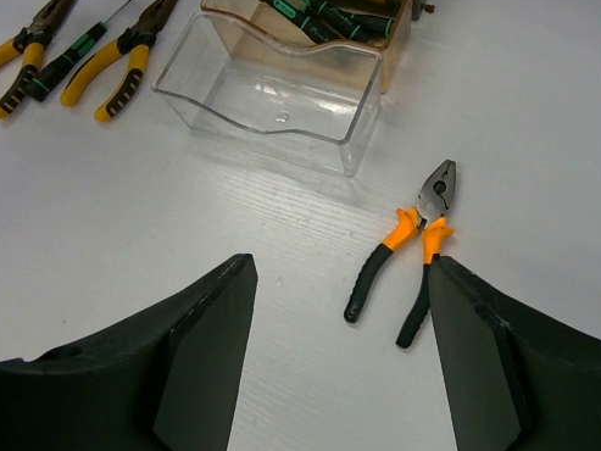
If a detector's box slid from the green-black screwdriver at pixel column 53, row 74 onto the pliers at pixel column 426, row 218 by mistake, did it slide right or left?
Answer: right
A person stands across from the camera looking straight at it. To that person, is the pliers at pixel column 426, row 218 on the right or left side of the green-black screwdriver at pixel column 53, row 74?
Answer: left
